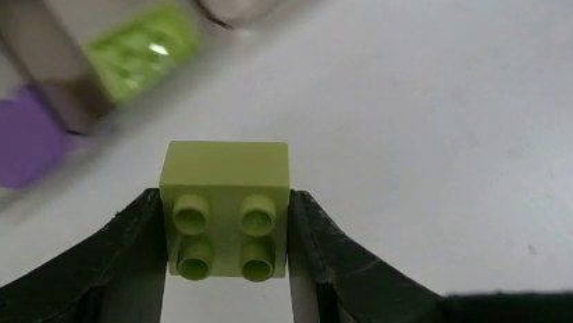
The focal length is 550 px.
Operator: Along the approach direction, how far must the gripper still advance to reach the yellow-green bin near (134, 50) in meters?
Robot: ~0.110m.
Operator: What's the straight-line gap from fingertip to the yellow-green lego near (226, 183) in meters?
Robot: ~0.020m.
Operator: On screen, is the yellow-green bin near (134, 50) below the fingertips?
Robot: No.
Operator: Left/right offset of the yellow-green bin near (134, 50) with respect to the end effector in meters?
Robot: Left by 0.046m.
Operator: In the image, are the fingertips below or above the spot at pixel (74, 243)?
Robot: Above.
